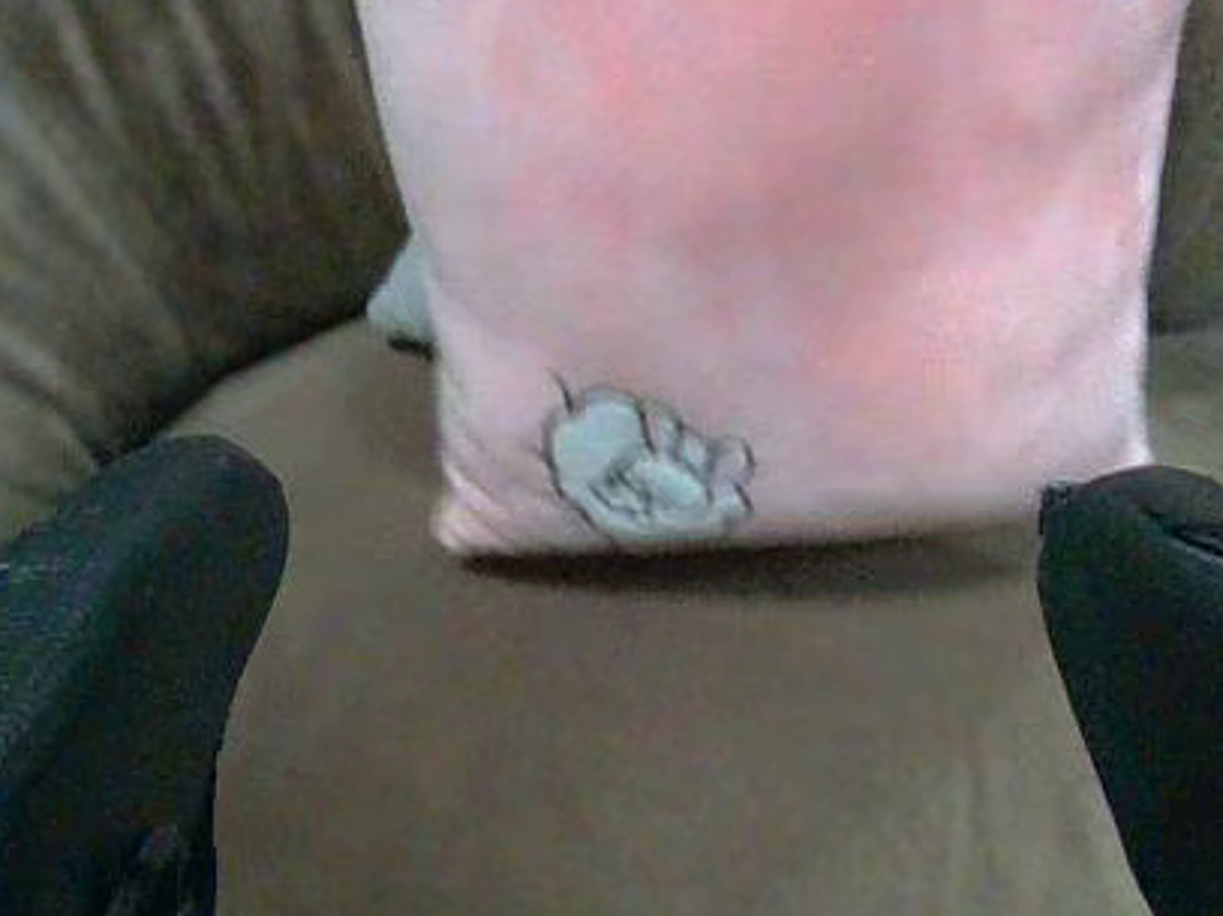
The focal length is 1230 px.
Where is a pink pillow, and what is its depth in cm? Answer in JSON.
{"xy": [773, 1], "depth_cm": 32.9}
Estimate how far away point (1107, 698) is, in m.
0.09
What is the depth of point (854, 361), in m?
0.39
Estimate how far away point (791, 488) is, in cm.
42.8
